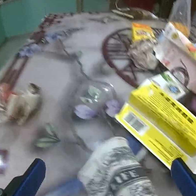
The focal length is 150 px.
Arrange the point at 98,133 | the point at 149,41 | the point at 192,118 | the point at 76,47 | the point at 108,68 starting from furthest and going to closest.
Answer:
1. the point at 76,47
2. the point at 108,68
3. the point at 149,41
4. the point at 98,133
5. the point at 192,118

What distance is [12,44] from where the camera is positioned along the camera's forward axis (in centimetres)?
218.2

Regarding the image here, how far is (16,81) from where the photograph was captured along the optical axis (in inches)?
11.05

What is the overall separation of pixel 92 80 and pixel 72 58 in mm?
93

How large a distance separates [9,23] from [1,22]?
0.470ft

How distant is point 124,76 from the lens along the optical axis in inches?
11.29

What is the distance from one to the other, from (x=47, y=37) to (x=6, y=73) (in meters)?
0.187

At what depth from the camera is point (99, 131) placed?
0.201 meters

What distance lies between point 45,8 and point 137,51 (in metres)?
2.488

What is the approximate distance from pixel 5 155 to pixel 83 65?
0.725ft

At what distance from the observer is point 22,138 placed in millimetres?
192

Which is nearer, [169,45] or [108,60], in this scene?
[169,45]

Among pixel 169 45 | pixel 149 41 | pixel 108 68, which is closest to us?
pixel 169 45

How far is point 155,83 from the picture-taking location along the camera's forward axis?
209mm

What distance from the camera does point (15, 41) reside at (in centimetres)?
227.7

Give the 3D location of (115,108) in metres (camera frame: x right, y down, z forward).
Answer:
(0.026, 0.016, 0.230)

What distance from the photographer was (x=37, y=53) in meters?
0.357

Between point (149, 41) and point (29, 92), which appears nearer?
point (29, 92)

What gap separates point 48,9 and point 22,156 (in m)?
2.602

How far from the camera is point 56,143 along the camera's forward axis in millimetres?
187

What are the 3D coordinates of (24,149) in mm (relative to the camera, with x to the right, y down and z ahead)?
(-99, 65, 180)

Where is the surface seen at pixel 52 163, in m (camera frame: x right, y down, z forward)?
(-0.056, 0.077, 0.168)

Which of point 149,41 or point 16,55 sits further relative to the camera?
point 16,55
